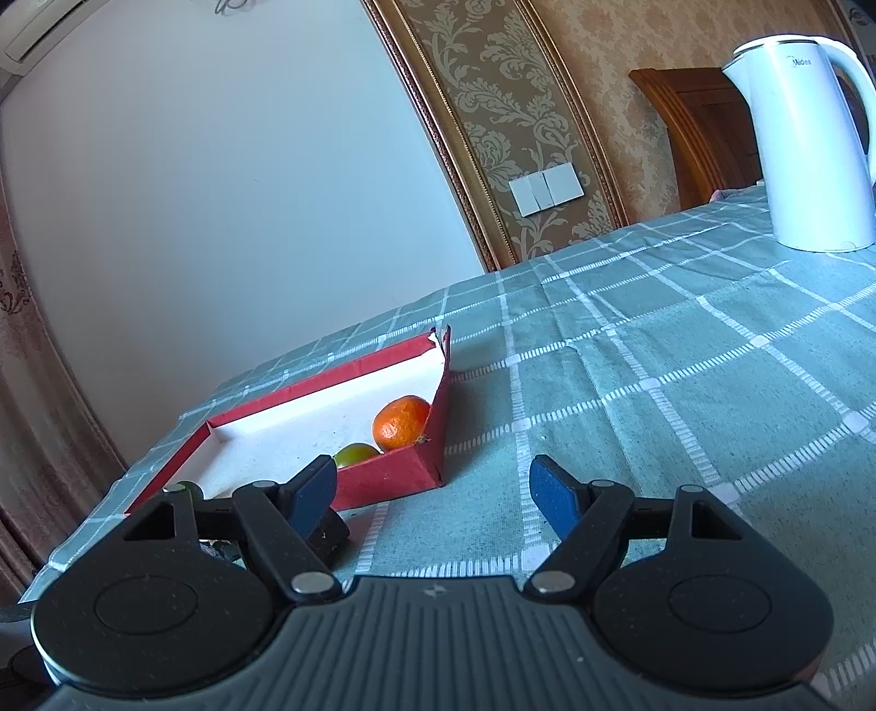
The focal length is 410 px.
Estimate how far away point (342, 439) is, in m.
0.344
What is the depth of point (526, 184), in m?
0.862
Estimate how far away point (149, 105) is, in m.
0.742
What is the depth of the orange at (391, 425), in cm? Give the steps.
True size ≈ 4.1 cm
Edges: (372, 432), (428, 413)
Size in the image = sqrt((428 - 372)^2 + (432 - 413)^2) = 59 px
Distance from the camera = focal length * true size / size in the image = 410 * 4.1 / 59 = 28.5 cm
